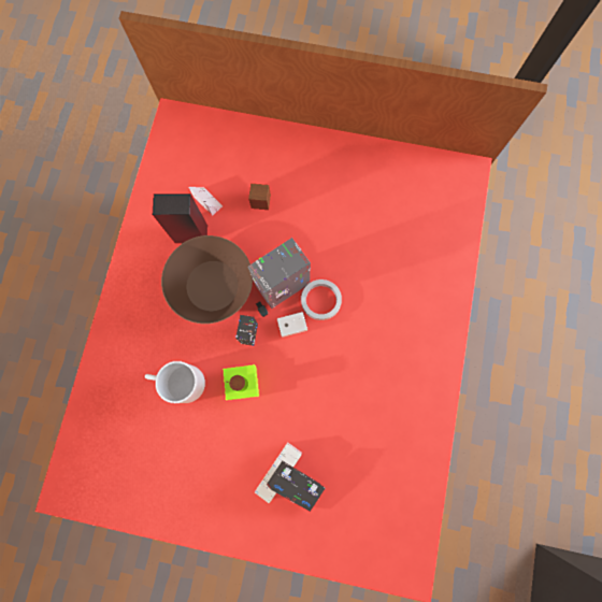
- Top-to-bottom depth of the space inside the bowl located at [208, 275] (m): 0.07
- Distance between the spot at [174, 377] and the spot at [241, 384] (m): 0.20
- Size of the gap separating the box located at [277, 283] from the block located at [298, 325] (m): 0.03
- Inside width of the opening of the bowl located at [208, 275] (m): 0.21
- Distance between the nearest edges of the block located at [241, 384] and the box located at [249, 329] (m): 0.05
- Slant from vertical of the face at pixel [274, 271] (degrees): 90
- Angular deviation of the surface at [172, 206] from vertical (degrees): 90
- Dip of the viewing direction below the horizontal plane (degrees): 78
